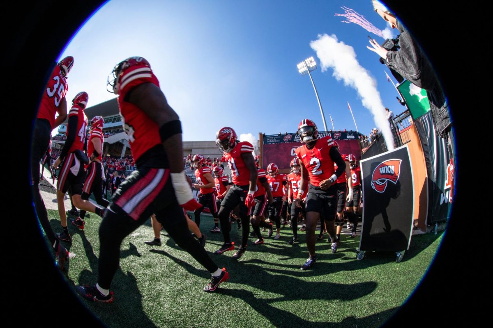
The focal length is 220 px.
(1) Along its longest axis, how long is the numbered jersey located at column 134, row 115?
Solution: 0.65 m
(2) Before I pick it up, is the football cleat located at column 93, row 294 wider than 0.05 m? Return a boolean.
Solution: true
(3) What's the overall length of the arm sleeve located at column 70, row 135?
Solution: 0.49 m
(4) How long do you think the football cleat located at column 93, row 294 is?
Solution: 0.27 m
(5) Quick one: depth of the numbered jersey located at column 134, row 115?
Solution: 1.55 m
